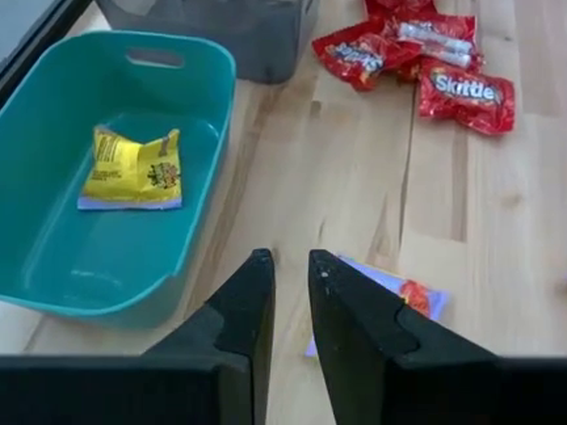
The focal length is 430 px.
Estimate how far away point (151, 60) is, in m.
0.331
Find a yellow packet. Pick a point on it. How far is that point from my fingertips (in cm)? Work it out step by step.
Where the fingertips would meet: pixel (292, 267), depth: about 11.0 cm
Yellow packet: pixel (134, 175), depth: about 31.2 cm
Forward = object depth - fingertip depth = 31.2 - 11.0 = 20.2 cm
Right of the fingertips: about -9.7 cm
Down from the fingertips: about -3.2 cm
Distance = sqrt(forward^2 + right^2 + down^2) = sqrt(20.2^2 + (-9.7)^2 + (-3.2)^2) = 22.6 cm
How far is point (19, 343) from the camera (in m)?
0.277
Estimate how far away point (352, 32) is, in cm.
39.6
